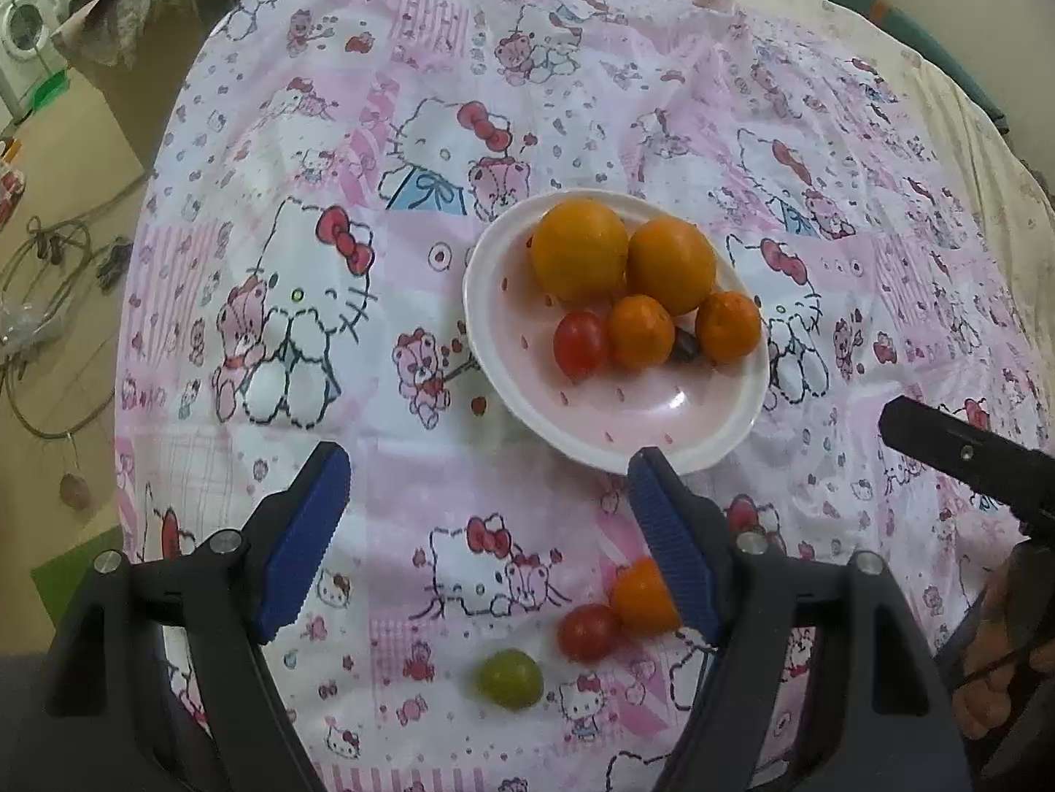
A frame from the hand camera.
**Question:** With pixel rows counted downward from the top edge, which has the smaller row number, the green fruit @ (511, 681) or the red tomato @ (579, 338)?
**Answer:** the red tomato

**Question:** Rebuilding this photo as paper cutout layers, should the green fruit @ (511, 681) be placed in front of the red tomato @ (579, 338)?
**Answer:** yes

